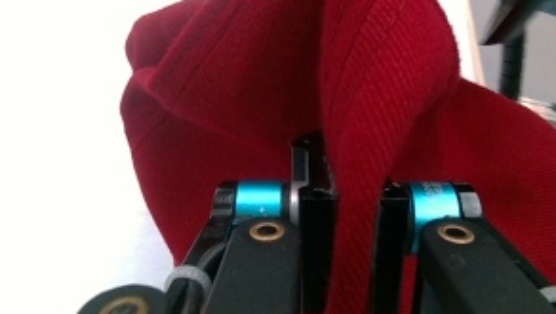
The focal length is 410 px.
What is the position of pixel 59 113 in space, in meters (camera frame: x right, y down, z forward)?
(-0.181, -0.037, 0.351)

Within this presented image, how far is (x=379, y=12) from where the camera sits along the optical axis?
83 millimetres

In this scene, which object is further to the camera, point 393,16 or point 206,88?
point 206,88

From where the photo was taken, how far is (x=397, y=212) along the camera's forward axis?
84mm

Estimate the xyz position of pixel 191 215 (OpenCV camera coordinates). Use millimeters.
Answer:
(-32, 22, 155)

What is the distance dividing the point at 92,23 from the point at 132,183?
0.213 metres

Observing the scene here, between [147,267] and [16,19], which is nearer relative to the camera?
[147,267]

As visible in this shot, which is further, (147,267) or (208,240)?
(147,267)

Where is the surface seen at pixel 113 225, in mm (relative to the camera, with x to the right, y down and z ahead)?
(-113, 47, 290)

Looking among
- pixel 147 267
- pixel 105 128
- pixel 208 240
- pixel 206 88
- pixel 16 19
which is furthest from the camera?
pixel 16 19

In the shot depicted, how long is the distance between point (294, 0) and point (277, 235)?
0.052m

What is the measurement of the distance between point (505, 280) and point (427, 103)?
46mm

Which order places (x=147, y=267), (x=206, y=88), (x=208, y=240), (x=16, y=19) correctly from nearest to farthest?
1. (x=208, y=240)
2. (x=206, y=88)
3. (x=147, y=267)
4. (x=16, y=19)

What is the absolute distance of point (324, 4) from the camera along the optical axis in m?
0.091

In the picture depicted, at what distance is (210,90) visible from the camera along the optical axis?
11.1 cm

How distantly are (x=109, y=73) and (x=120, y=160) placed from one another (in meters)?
0.105

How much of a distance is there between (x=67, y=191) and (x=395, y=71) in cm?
28.6

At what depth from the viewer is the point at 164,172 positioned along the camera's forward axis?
0.489ft

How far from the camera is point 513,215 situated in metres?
0.122

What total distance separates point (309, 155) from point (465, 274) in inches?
1.90

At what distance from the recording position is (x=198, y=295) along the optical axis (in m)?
0.065

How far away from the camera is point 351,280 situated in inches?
3.34

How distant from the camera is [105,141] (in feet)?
1.104
